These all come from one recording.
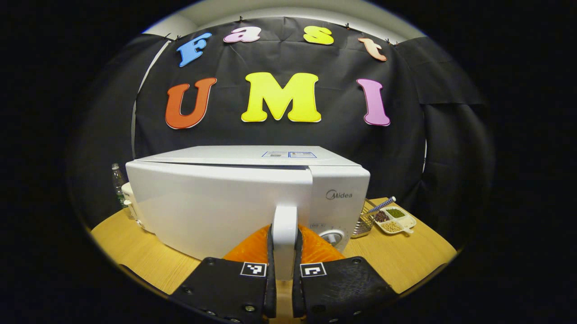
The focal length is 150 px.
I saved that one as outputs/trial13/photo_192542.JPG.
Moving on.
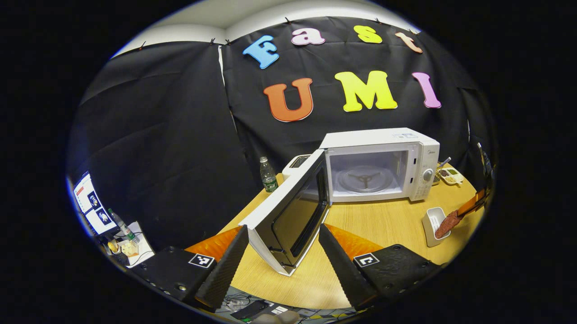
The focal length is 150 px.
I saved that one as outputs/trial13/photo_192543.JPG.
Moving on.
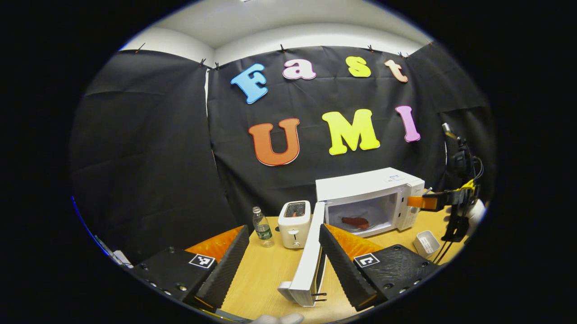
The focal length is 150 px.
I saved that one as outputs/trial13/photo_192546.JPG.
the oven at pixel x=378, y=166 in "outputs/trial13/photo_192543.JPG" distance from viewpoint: 57.0 cm
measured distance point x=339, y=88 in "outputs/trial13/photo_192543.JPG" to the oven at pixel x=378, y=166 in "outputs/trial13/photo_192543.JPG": 53.8 cm
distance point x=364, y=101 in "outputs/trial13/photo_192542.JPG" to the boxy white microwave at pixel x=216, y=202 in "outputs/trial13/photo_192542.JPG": 77.8 cm
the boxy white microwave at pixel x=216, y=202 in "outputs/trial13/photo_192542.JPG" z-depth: 14.4 cm
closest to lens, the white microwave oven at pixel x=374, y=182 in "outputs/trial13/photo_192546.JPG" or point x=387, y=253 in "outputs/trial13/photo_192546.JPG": point x=387, y=253 in "outputs/trial13/photo_192546.JPG"
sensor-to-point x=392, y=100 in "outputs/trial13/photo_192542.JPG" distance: 54.4 cm
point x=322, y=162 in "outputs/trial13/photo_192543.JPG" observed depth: 40.2 cm
